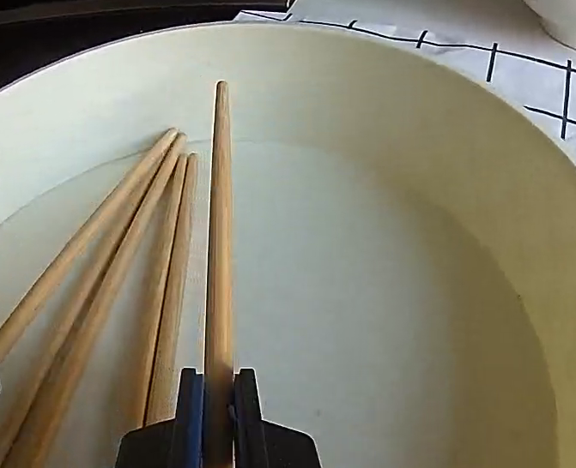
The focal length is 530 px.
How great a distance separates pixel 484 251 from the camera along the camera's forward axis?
0.186 meters

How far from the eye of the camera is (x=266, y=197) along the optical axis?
214mm

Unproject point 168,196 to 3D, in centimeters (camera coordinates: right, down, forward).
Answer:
(-5.0, -1.6, 21.7)

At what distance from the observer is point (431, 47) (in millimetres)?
299

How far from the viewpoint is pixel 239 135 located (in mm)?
233

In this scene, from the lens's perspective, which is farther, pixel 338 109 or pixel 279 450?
pixel 338 109

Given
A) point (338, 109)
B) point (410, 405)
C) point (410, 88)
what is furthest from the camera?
point (338, 109)

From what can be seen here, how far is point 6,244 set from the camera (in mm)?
217

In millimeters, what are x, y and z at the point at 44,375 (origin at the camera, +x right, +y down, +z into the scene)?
(-84, 49, 166)

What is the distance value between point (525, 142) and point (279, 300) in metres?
0.099

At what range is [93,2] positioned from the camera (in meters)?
0.433

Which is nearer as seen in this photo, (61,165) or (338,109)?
(338,109)

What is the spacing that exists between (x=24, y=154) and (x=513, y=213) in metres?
0.206

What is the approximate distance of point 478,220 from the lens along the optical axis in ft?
0.609

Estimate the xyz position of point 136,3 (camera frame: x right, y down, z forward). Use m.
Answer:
(-0.127, -0.205, 0.418)

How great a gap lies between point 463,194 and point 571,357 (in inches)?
2.86

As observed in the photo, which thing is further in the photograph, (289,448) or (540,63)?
(540,63)

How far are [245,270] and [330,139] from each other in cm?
6.7

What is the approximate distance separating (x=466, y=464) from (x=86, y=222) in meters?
0.172

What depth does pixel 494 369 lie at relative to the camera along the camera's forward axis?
159mm

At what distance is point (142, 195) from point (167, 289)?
5.5cm

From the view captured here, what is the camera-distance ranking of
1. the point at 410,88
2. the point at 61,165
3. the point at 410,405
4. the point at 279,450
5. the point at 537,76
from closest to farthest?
the point at 279,450
the point at 410,405
the point at 410,88
the point at 61,165
the point at 537,76

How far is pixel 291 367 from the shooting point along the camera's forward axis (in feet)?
0.551
